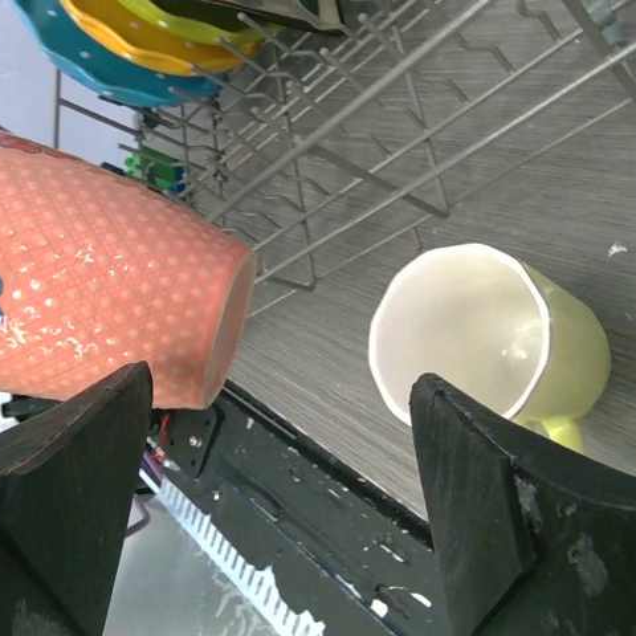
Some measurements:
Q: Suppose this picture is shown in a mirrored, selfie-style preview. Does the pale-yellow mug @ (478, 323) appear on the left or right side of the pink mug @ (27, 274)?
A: left
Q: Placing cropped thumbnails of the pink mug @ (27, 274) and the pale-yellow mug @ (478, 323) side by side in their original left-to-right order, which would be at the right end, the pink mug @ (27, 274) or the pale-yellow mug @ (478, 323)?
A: the pale-yellow mug
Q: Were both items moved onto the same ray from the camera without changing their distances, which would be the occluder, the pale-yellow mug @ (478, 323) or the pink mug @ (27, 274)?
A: the pink mug
